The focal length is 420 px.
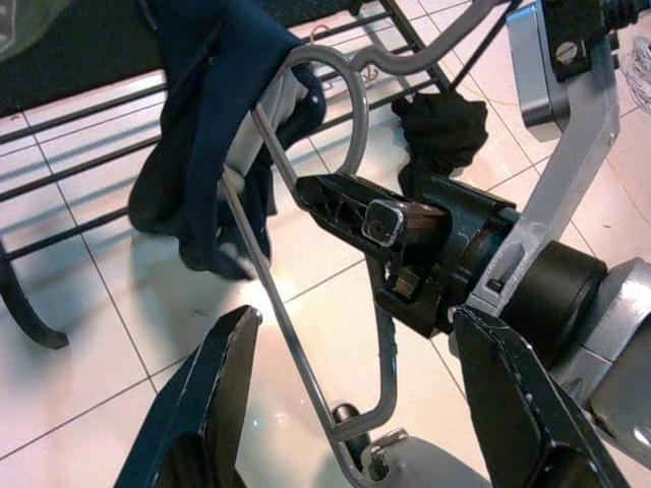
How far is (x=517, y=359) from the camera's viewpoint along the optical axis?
8.2 cm

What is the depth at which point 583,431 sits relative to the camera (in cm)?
6.9

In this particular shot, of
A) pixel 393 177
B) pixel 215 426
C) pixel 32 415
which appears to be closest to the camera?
pixel 215 426

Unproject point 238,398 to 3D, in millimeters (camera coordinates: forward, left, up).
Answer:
(89, 20, -33)

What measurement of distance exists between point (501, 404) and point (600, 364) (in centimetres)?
6.9

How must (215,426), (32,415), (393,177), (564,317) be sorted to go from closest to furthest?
1. (215,426)
2. (564,317)
3. (32,415)
4. (393,177)

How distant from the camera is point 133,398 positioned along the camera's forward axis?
0.790m

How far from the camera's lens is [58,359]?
0.779 meters

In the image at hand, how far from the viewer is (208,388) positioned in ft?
0.247

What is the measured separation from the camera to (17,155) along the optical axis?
2.758ft

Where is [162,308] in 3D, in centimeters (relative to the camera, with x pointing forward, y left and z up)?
(84.1, 34.1, -13.1)

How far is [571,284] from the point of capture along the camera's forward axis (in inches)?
5.17

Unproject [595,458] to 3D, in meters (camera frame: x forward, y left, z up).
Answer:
(0.066, -0.043, -0.034)

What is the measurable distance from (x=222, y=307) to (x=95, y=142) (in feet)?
1.483

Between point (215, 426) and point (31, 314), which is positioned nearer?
point (215, 426)

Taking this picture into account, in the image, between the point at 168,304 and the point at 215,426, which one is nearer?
the point at 215,426

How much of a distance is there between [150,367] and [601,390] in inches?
32.84

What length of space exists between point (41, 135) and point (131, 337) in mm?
468

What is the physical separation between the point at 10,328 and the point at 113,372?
8.11 inches

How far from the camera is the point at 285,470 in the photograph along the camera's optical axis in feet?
2.612

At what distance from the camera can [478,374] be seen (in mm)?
93

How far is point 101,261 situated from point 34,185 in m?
0.209

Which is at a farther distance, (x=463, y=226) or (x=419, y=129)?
(x=419, y=129)
